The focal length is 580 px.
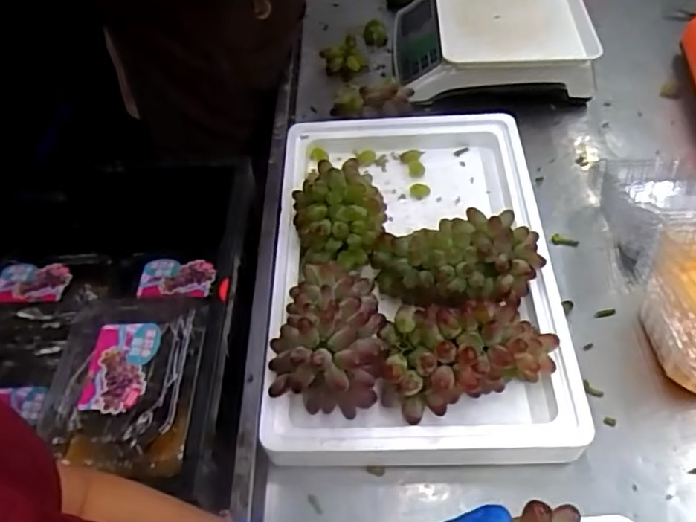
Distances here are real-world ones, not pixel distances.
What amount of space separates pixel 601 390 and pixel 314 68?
0.632 metres

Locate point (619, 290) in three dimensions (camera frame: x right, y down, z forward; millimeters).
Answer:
(306, 33, 656)

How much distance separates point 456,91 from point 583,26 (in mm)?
180

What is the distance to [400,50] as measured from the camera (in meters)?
0.914

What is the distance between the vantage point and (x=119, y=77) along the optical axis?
0.818m

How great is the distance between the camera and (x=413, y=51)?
35.23 inches

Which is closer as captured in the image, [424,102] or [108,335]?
[108,335]

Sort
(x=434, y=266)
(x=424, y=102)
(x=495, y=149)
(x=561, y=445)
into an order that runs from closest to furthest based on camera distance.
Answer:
(x=561, y=445) < (x=434, y=266) < (x=495, y=149) < (x=424, y=102)

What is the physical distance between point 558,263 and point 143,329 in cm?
46.2

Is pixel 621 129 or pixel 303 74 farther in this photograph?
pixel 303 74

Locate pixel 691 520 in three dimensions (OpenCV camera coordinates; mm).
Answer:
(299, 226, 507)

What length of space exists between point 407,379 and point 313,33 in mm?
726

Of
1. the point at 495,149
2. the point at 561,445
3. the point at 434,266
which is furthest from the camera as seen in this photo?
the point at 495,149

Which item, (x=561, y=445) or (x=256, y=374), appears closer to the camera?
(x=561, y=445)

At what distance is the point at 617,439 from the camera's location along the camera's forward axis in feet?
1.817

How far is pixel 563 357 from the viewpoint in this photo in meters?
0.545

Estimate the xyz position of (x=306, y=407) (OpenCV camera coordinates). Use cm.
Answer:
(-3.9, 13.9, 54.9)

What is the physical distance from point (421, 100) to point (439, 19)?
0.134m

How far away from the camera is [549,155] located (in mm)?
789

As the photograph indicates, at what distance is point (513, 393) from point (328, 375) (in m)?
0.190

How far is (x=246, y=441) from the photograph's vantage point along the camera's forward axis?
546mm

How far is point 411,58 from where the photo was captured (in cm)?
88.8

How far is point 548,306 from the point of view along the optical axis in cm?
58.0
